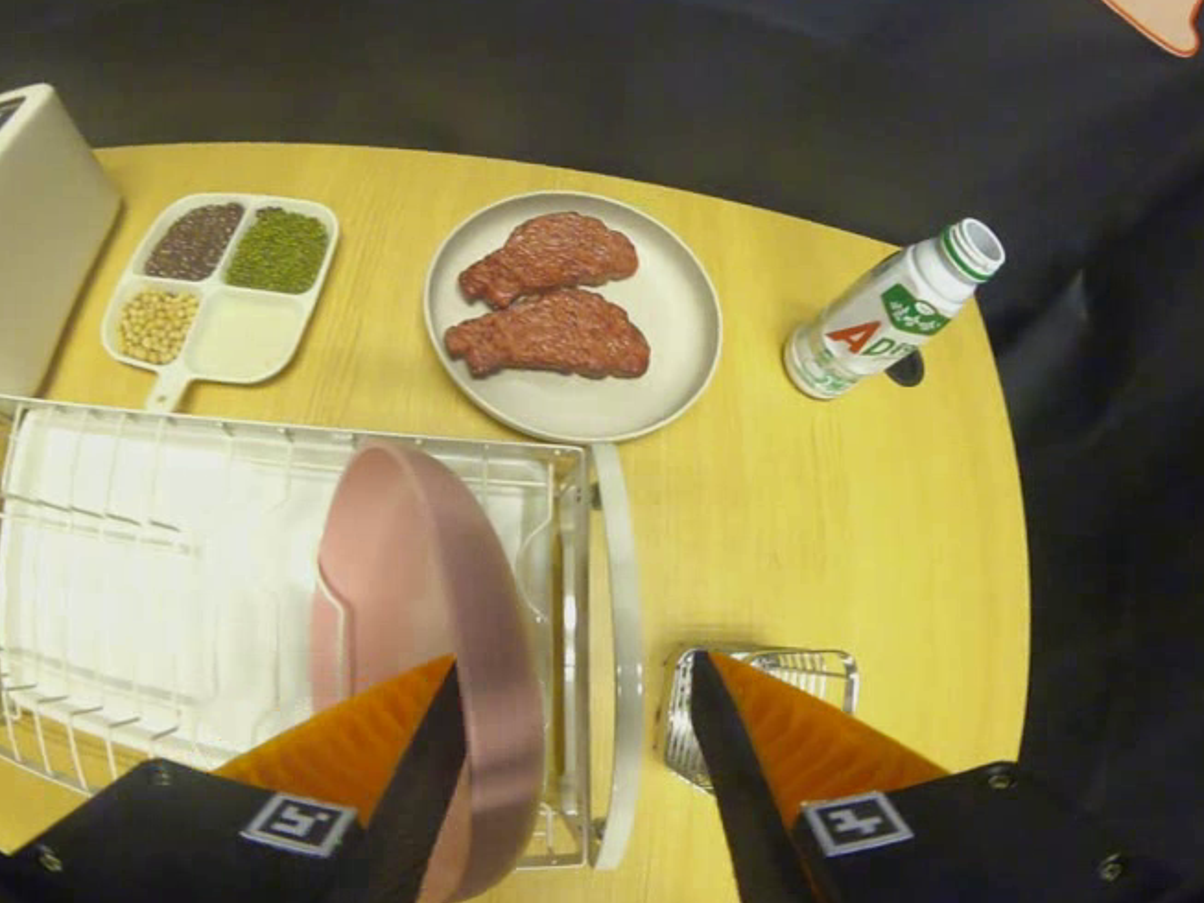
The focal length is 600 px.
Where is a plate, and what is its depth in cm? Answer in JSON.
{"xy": [563, 408], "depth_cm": 38.0}
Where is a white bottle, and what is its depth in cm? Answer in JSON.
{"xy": [908, 297], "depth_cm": 31.0}
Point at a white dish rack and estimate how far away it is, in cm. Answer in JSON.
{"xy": [120, 518], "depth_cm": 28.1}
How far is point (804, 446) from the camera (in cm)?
42.0
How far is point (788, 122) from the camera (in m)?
0.419
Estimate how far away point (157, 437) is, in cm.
30.2
